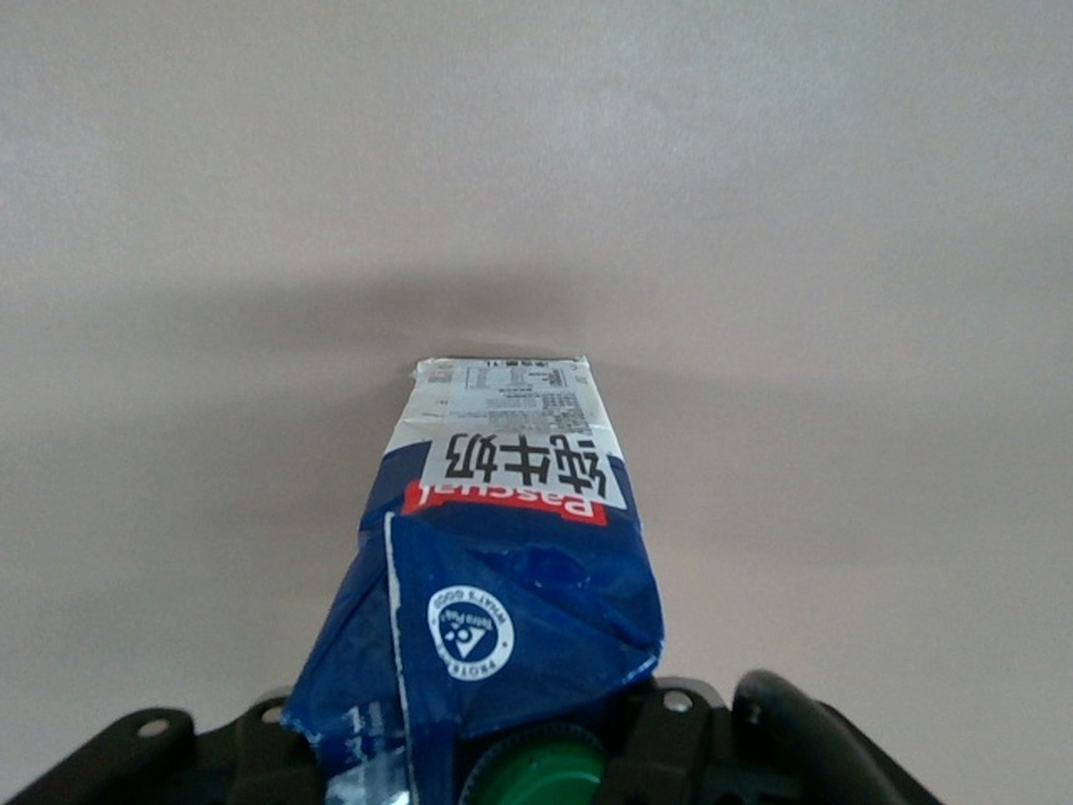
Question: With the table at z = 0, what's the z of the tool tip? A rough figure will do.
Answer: approximately 14 centimeters

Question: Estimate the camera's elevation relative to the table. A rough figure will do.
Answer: approximately 28 centimeters

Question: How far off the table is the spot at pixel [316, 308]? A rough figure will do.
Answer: approximately 0 centimeters

